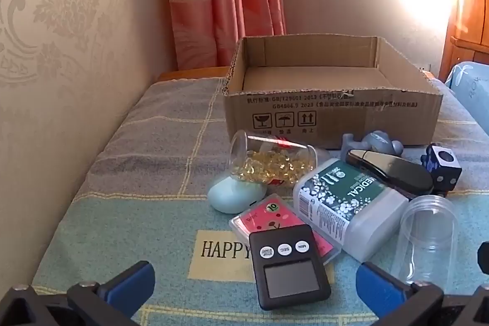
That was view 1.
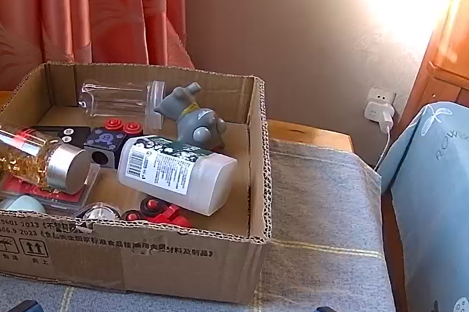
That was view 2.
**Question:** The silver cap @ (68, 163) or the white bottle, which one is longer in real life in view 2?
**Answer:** the white bottle

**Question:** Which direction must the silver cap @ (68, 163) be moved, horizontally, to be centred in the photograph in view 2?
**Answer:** right

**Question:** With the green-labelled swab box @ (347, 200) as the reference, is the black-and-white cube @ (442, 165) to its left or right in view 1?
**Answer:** right

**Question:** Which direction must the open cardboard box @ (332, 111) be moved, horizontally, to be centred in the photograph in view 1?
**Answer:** left

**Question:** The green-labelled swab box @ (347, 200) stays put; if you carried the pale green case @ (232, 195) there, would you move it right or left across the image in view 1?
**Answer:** right

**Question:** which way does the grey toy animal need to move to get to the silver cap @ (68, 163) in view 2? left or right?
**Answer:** left

